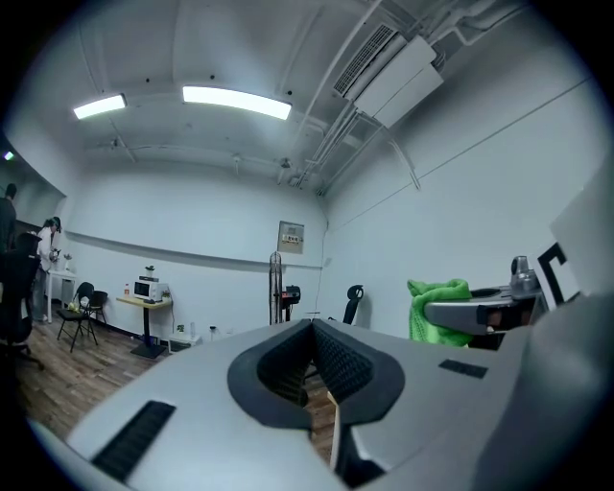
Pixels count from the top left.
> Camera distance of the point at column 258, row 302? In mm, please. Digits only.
2118
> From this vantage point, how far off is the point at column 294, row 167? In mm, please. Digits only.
2319
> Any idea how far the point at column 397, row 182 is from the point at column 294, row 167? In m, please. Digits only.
1.681
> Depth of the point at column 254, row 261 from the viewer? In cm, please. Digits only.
214.6
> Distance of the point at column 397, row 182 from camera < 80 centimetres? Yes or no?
no
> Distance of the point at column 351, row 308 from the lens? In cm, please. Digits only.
132.6
